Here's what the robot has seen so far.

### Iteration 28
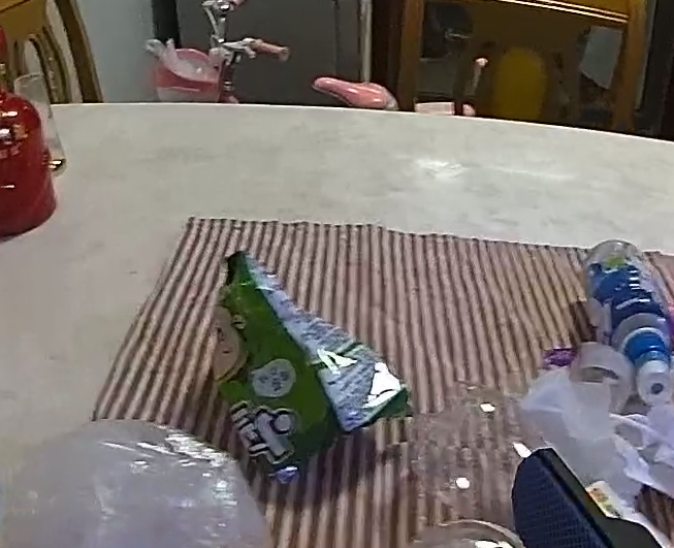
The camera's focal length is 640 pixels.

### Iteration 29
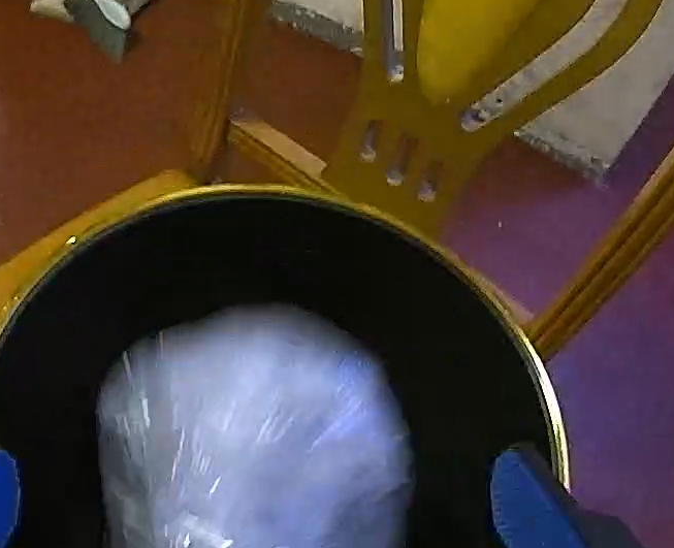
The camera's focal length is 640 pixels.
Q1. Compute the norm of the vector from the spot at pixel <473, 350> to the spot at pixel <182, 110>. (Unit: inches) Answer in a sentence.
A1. The spot at pixel <182, 110> lies at a distance from the spot at pixel <473, 350> of about 42.2 inches.

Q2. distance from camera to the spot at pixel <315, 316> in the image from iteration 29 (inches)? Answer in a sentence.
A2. The camera's distance to the spot at pixel <315, 316> in the image from iteration 29 comes out to 13.3 inches.

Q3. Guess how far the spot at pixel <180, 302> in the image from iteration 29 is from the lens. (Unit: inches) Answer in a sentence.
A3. The picture puts the spot at pixel <180, 302> in the image from iteration 29 at a depth of 12.4 inches.

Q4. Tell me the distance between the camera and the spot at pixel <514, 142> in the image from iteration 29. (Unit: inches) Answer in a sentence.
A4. Measured from the camera, the spot at pixel <514, 142> in the image from iteration 29 is 54.3 inches away.

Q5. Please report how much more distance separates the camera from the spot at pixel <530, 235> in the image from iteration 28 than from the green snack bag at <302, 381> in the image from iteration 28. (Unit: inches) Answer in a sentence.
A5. The range offset of the spot at pixel <530, 235> in the image from iteration 28 beyond the green snack bag at <302, 381> in the image from iteration 28 is 9.5 inches.

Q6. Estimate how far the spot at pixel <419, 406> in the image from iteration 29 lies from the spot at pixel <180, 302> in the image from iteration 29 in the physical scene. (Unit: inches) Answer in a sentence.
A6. Measured point to point, the spot at pixel <180, 302> in the image from iteration 29 and the spot at pixel <419, 406> in the image from iteration 29 are 5.4 inches apart.

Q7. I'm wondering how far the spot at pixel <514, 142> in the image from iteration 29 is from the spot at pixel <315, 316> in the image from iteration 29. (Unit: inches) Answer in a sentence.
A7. The spot at pixel <514, 142> in the image from iteration 29 lies at a distance from the spot at pixel <315, 316> in the image from iteration 29 of about 45.8 inches.

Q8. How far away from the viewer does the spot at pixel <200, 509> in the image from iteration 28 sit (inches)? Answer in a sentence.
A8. Seen from the camera, the spot at pixel <200, 509> in the image from iteration 28 lies at a depth of 8.3 inches.

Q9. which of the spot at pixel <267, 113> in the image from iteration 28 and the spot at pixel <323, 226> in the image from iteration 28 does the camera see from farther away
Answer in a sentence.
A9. When the spot at pixel <267, 113> in the image from iteration 28 and the spot at pixel <323, 226> in the image from iteration 28 are compared by camera distance, the farther is the spot at pixel <267, 113> in the image from iteration 28.

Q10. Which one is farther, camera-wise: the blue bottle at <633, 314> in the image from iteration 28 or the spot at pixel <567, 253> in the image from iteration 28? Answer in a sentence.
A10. Measured from the camera, the farther of the blue bottle at <633, 314> in the image from iteration 28 and the spot at pixel <567, 253> in the image from iteration 28 is the spot at pixel <567, 253> in the image from iteration 28.

